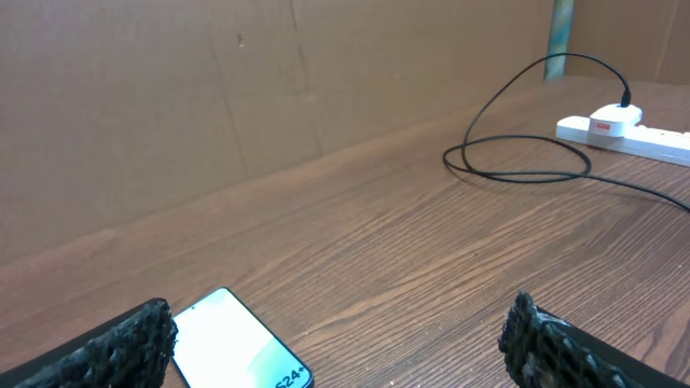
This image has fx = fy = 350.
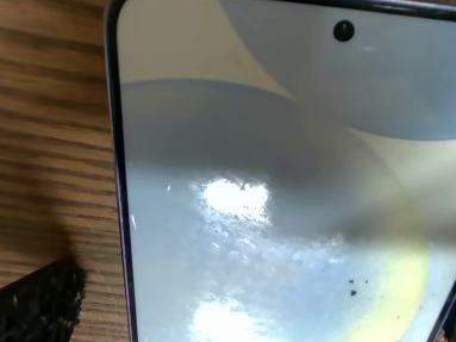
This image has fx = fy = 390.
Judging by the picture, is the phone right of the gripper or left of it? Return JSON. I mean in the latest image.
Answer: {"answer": "right"}
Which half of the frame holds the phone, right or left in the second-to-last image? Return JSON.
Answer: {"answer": "left"}
